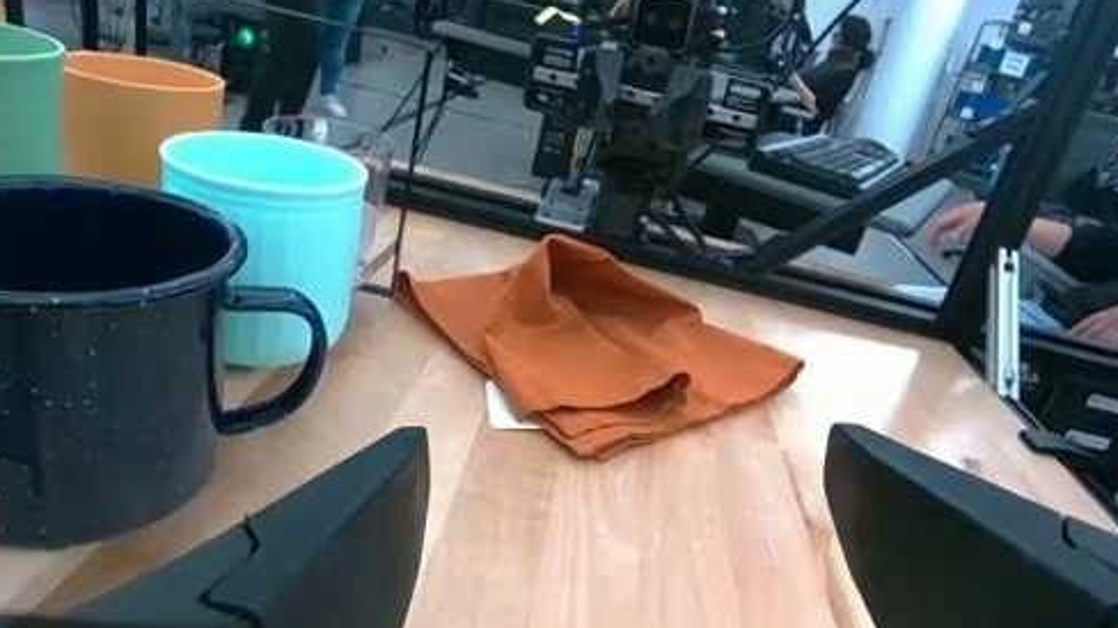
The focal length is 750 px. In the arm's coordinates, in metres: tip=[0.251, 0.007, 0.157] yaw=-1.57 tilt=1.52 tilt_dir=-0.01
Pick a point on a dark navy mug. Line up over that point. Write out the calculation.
Dark navy mug: pixel (33, 450)
Spot straight below the gripper: below the image
Error right in the image ≈ -0.146 m
Error up in the image ≈ 0.084 m
Image right, in the arm's axes = (cos(yaw), sin(yaw)) = (cos(-1.57), sin(-1.57)) = (0.001, -1.000)
Image up, in the arm's axes = (-sin(yaw), cos(yaw)) = (1.000, 0.001)
Move = error right × image right + error up × image up = -0.146 × (0.001, -1.000) + 0.084 × (1.000, 0.001) = (0.084, 0.146) m
New position = tip + move = (0.251, 0.007) + (0.084, 0.146) = (0.335, 0.153) m
Distance to move = √(0.084² + 0.146²) = 0.168 m
Lined up already (within 0.02 m)? 0.168 ≥ 0.02, so no
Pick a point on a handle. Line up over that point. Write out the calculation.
Handle: pixel (271, 301)
Spot straight below the gripper: below the image
Error right in the image ≈ -0.104 m
Error up in the image ≈ 0.148 m
Image right, in the arm's axes = (cos(yaw), sin(yaw)) = (cos(-1.57), sin(-1.57)) = (0.001, -1.000)
Image up, in the arm's axes = (-sin(yaw), cos(yaw)) = (1.000, 0.001)
Move = error right × image right + error up × image up = -0.104 × (0.001, -1.000) + 0.148 × (1.000, 0.001) = (0.148, 0.104) m
New position = tip + move = (0.251, 0.007) + (0.148, 0.104) = (0.399, 0.111) m
Distance to move = √(0.148² + 0.104²) = 0.181 m
Lined up already (within 0.02 m)? 0.181 ≥ 0.02, so no
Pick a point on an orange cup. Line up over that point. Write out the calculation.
Orange cup: pixel (143, 99)
Spot straight below the gripper: below the image
Error right in the image ≈ -0.214 m
Error up in the image ≈ 0.272 m
Image right, in the arm's axes = (cos(yaw), sin(yaw)) = (cos(-1.57), sin(-1.57)) = (0.001, -1.000)
Image up, in the arm's axes = (-sin(yaw), cos(yaw)) = (1.000, 0.001)
Move = error right × image right + error up × image up = -0.214 × (0.001, -1.000) + 0.272 × (1.000, 0.001) = (0.272, 0.214) m
New position = tip + move = (0.251, 0.007) + (0.272, 0.214) = (0.523, 0.221) m
Distance to move = √(0.272² + 0.214²) = 0.346 m
Lined up already (within 0.02 m)? 0.346 ≥ 0.02, so no
